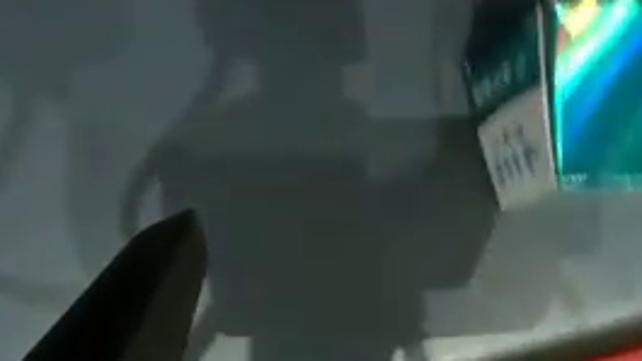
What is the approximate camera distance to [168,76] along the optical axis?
0.686 feet

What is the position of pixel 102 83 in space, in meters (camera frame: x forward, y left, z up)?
(0.209, 0.051, 0.023)

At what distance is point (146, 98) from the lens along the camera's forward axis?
209mm

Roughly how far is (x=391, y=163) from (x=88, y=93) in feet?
0.247

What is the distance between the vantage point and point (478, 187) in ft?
0.683

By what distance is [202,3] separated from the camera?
0.690 feet

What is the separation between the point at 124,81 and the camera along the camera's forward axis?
8.23 inches

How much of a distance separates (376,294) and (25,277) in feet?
0.280

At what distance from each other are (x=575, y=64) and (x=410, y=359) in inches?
3.48

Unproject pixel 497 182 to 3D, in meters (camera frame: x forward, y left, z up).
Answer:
(0.192, -0.043, -0.001)

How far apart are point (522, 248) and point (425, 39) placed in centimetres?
6.0

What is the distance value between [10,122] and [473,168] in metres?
0.114

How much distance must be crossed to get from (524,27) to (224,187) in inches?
3.33

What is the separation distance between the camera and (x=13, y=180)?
207 millimetres

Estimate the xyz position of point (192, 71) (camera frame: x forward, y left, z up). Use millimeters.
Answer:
(209, 30, 26)

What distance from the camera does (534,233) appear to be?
0.674ft

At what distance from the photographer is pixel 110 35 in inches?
8.26

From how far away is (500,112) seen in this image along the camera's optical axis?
18.6 cm
